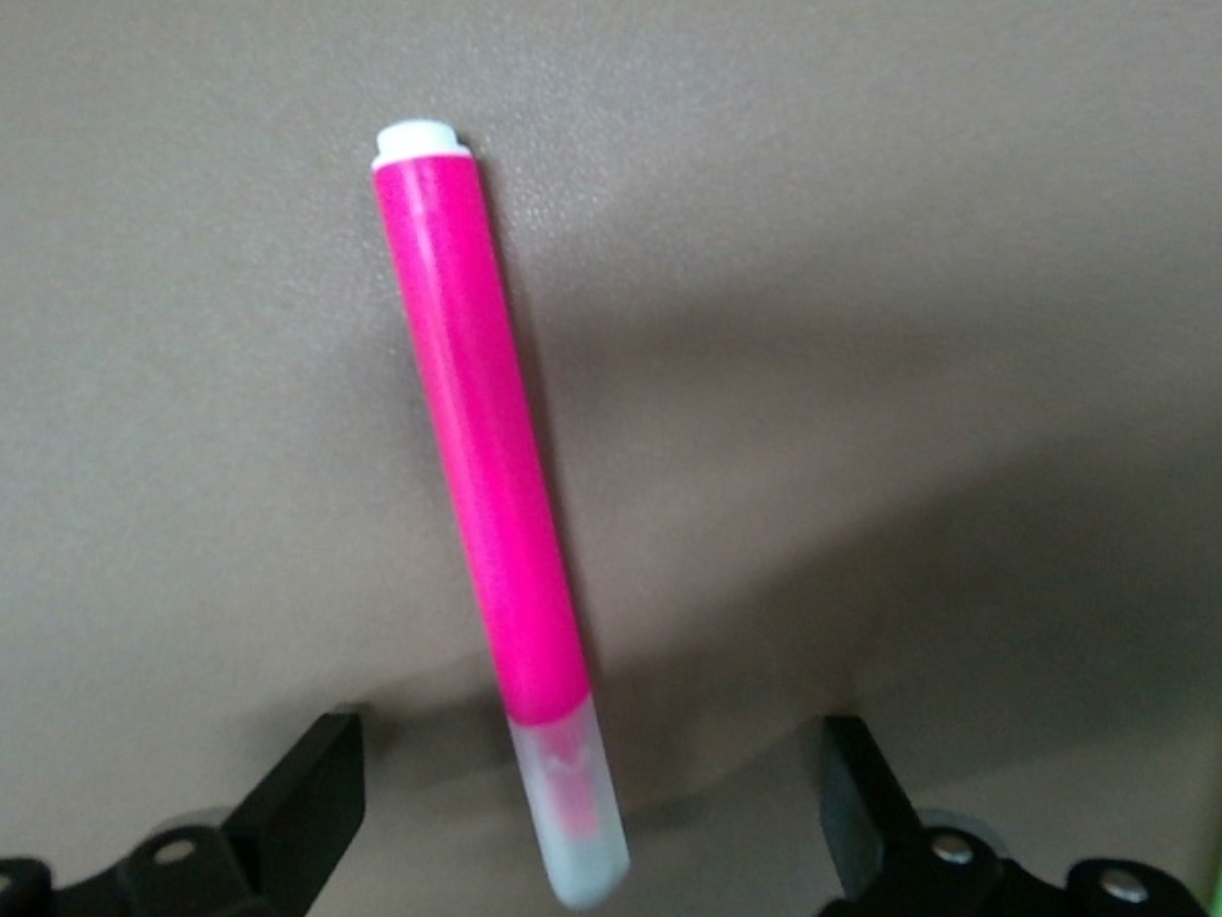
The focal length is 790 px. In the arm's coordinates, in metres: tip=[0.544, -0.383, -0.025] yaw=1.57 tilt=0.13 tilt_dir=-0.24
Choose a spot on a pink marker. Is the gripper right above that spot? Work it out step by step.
Pink marker: pixel (426, 174)
Where the gripper would land: (594, 735)
Offset right in the image ≈ -0.017 m
Offset up in the image ≈ 0.109 m
Image right, in the arm's axes = (cos(yaw), sin(yaw)) = (cos(1.57), sin(1.57)) = (0.001, 1.000)
Image up, in the arm's axes = (-sin(yaw), cos(yaw)) = (-1.000, 0.001)
Move = offset right × image right + offset up × image up = -0.017 × (0.001, 1.000) + 0.109 × (-1.000, 0.001) = (-0.109, -0.017) m
Target = tip + move = (0.544, -0.383) + (-0.109, -0.017) = (0.435, -0.400) m
Distance to move = √((-0.109)² + (-0.017)²) = 0.110 m
Lined up (within 0.02 m)? 0.110 ≥ 0.02, so no
